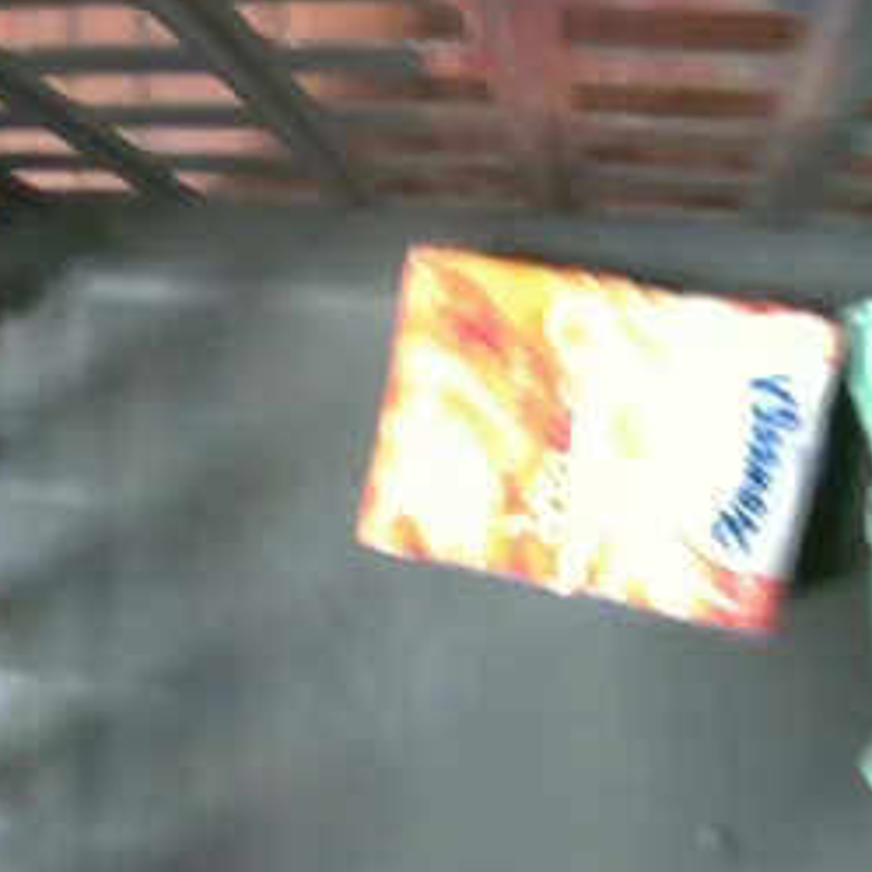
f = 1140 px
Would the orange packet turn out narrow enough for fingers spreading to 98 mm?

Yep

Keeping the camera still, which direction would the orange packet have to move to be centred left-to-right in the image? Answer left or right.

left

